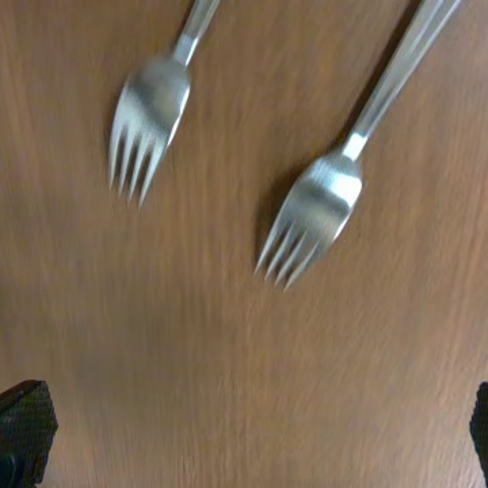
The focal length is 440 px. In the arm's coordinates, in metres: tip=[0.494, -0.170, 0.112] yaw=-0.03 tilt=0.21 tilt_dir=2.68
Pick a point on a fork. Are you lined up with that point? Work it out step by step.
Fork: pixel (155, 94)
Spot straight below the gripper: (304, 242)
Gap right in the picture ≈ -0.063 m
Gap up in the picture ≈ 0.061 m
Picture right, in the arm's axes = (cos(yaw), sin(yaw)) = (cos(-0.03), sin(-0.03)) = (1.000, -0.030)
Picture up, in the arm's axes = (-sin(yaw), cos(yaw)) = (0.030, 1.000)
Move = gap right × picture right + gap up × picture up = -0.063 × (1.000, -0.030) + 0.061 × (0.030, 1.000) = (-0.061, 0.063) m
New position = tip + move = (0.494, -0.170) + (-0.061, 0.063) = (0.433, -0.107) m
Length of the move = √((-0.061)² + 0.063²) = 0.088 m
Lined up (within 0.02 m)? 0.088 ≥ 0.02, so no
